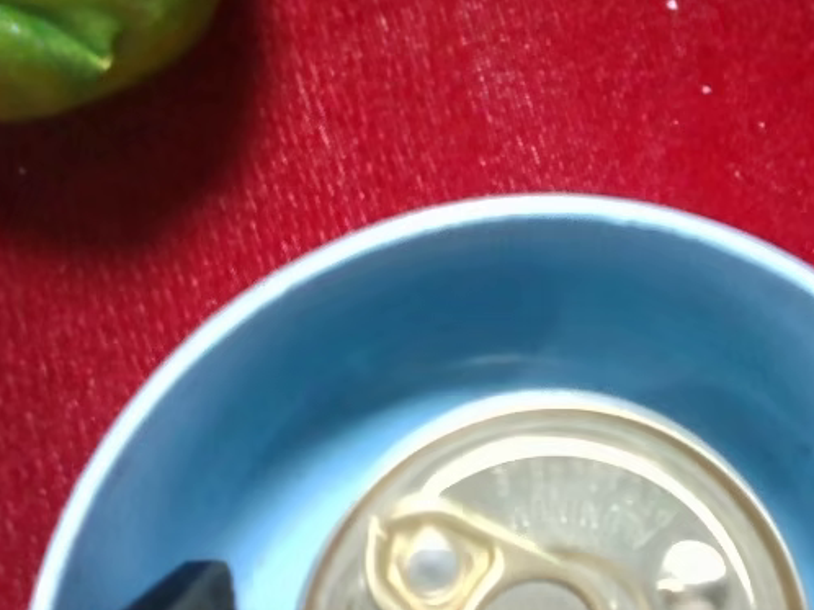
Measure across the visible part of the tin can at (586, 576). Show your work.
True size: about 7.2 cm
Edge pixels: (314, 576), (796, 576)
Apparent size = 796 - 314 = 482 px
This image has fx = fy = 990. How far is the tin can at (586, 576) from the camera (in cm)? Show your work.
Depth = focal length * true size / apparent size = 990 * 7.2 / 482 = 14.8 cm
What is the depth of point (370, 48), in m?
0.163
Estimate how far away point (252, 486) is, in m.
0.143
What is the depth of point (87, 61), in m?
0.121
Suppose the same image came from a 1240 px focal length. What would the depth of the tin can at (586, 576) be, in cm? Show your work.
Depth = focal length * true size / apparent size = 1240 * 7.2 / 482 = 18.5 cm
